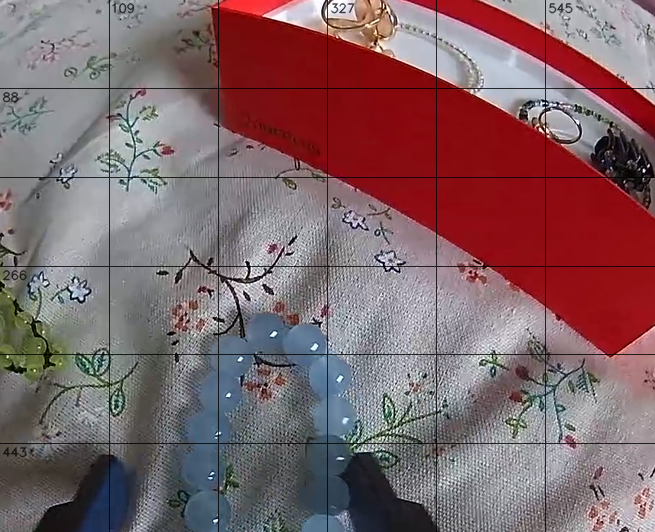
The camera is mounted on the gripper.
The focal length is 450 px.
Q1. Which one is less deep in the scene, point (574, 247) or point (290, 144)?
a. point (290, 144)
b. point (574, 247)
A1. b

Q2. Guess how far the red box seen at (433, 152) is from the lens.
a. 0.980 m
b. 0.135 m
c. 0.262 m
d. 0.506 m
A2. b

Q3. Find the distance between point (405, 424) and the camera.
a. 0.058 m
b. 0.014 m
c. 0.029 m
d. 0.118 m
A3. d

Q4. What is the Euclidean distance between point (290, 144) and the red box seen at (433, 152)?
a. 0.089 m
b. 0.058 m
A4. b

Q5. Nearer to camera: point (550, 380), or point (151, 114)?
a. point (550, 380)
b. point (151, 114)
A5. a

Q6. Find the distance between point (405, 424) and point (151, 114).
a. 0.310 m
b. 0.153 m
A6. b

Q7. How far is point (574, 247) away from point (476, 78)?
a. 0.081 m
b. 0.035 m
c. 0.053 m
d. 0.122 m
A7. a

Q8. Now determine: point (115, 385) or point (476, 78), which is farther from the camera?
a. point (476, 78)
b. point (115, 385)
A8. a

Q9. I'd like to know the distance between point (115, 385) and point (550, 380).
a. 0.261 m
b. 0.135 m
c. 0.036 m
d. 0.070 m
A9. b

